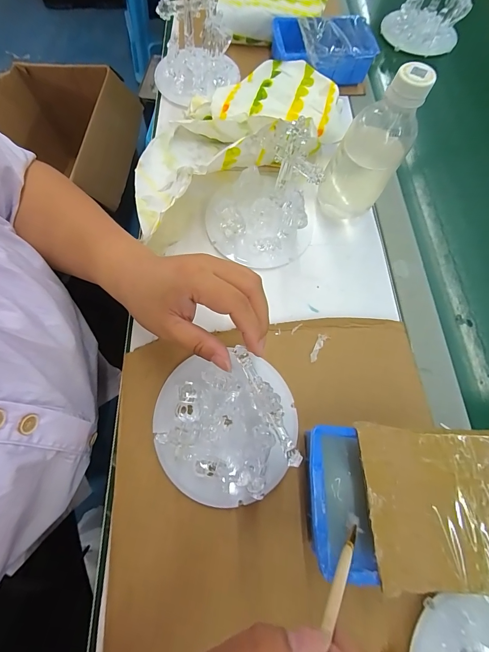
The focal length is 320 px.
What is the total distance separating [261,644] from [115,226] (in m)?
0.297

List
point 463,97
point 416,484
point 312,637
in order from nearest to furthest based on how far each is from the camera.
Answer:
point 312,637, point 416,484, point 463,97

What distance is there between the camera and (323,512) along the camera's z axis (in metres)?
0.264

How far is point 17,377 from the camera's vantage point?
217mm

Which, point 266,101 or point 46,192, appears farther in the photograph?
point 266,101

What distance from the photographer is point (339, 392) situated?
338 mm

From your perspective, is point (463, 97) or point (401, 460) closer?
point (401, 460)

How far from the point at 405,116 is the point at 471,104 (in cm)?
45.0

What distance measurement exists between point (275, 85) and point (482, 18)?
406mm

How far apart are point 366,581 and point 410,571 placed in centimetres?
3.0

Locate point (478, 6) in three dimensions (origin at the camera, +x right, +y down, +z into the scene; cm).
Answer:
(38.6, -52.7, 46.6)

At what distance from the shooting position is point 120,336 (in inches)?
17.44

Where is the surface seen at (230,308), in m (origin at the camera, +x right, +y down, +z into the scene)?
(-0.010, -0.015, 0.222)

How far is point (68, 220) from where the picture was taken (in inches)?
11.26

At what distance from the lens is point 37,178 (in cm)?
28.3

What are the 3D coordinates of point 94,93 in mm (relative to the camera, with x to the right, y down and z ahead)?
(-507, -791, 928)

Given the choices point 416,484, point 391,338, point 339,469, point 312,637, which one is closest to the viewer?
point 312,637

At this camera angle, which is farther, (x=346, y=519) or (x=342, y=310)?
(x=342, y=310)

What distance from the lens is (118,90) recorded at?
92.0 cm

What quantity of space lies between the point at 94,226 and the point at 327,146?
12.51 inches

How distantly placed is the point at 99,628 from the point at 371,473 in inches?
9.35

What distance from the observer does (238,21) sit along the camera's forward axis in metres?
0.432

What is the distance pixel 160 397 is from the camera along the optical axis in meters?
0.312
